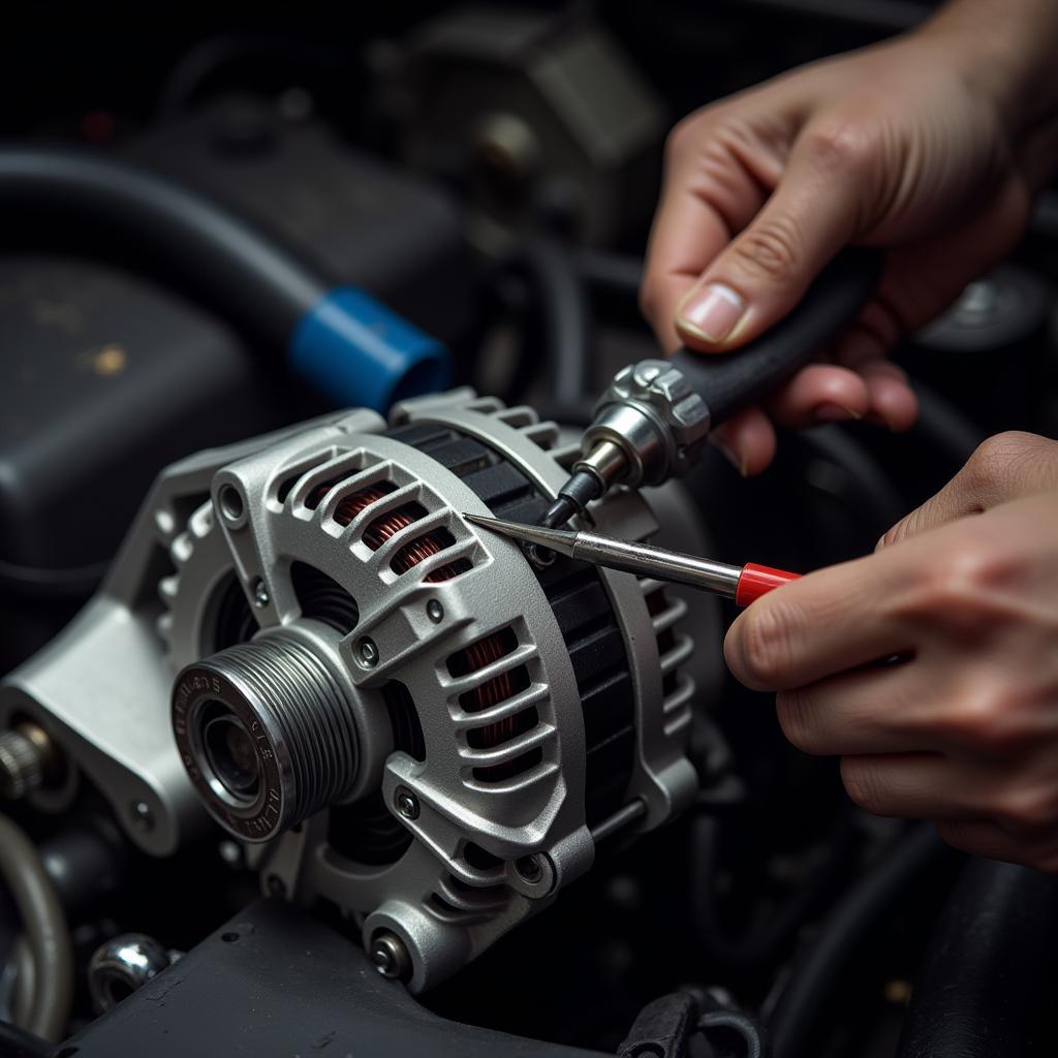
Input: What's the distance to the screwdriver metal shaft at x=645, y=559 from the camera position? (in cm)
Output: 44.9 cm
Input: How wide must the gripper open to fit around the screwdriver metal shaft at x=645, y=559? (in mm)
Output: 7 mm
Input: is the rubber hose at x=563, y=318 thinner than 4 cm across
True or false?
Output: True
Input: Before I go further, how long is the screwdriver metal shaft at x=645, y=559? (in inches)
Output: 3.1 in
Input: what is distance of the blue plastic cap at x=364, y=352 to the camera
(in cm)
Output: 59.1 cm
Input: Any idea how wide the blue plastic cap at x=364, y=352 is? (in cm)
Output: 3.4 cm
